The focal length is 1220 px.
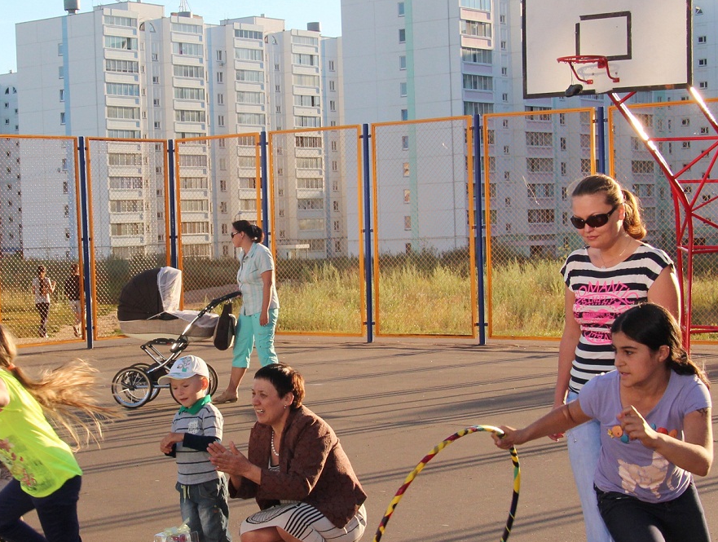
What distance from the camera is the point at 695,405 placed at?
14.4 feet

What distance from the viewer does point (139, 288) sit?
12.7 meters

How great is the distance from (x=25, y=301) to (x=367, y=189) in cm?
1073

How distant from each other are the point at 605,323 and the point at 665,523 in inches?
39.8

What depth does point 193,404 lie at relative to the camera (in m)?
5.90

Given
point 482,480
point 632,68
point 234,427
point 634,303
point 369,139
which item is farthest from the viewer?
point 369,139

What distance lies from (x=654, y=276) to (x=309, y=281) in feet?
66.4

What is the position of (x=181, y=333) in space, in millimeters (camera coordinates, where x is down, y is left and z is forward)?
(646, 1828, 12522)

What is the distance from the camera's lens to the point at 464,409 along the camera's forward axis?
11.5 metres

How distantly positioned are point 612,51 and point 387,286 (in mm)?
8704

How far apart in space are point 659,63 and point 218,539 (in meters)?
10.1

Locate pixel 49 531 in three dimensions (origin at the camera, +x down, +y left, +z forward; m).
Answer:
(1.17, 1.39, 5.42)

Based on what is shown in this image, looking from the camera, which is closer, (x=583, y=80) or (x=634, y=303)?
(x=634, y=303)

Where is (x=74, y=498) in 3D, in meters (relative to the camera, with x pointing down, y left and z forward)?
(1.03, 1.29, 5.50)

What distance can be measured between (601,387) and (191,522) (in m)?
2.27

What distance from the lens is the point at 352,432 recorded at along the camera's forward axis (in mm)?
10506

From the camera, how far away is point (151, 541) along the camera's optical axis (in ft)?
22.8

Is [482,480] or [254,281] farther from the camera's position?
[254,281]

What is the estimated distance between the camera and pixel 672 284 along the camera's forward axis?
5.11 m

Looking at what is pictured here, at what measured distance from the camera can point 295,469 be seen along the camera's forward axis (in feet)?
18.2

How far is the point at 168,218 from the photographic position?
20021mm

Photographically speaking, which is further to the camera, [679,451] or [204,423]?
[204,423]

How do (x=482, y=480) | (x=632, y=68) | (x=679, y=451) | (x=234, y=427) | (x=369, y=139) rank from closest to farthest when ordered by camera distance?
(x=679, y=451)
(x=482, y=480)
(x=234, y=427)
(x=632, y=68)
(x=369, y=139)
